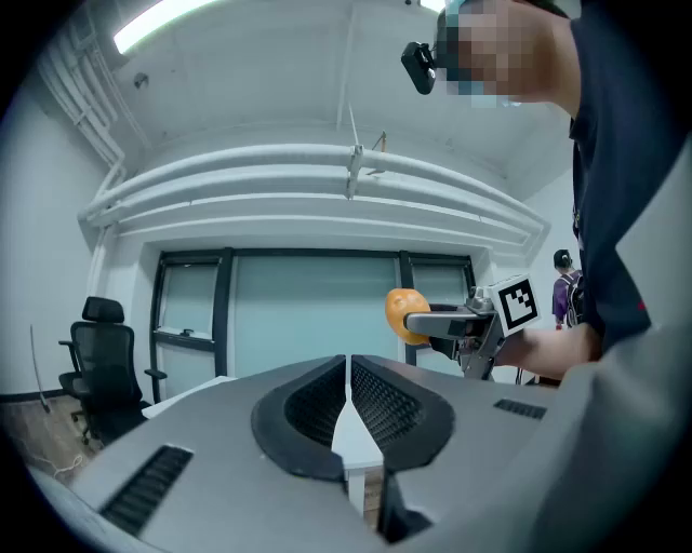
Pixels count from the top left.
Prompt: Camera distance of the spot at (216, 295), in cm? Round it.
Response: 123

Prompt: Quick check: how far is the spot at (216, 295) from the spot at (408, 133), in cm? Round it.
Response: 271

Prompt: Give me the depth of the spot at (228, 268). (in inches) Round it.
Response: 52

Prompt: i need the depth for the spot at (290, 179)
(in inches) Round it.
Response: 37

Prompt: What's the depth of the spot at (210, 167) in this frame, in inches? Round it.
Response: 28

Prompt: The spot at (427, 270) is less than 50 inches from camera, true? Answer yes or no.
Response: No

